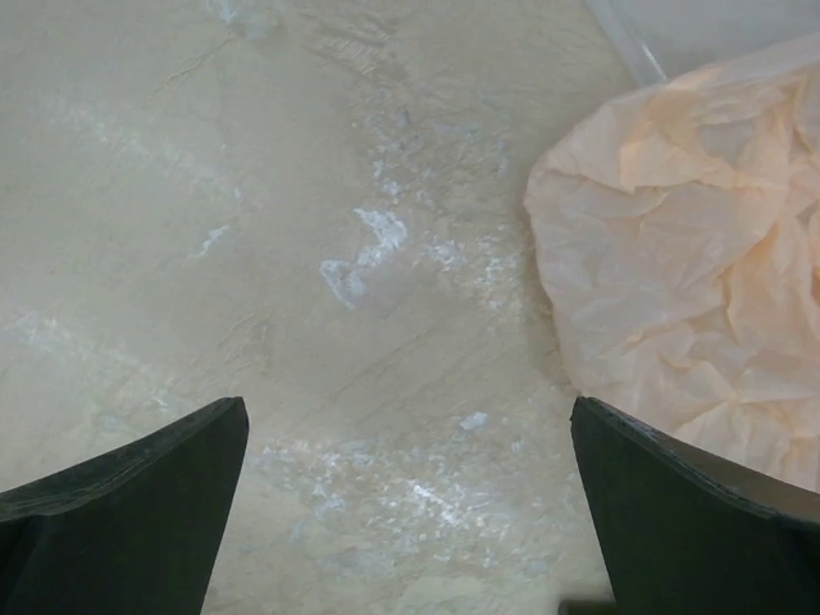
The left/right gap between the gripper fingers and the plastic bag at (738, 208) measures 17 centimetres to the right.
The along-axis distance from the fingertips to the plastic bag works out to 16 centimetres.
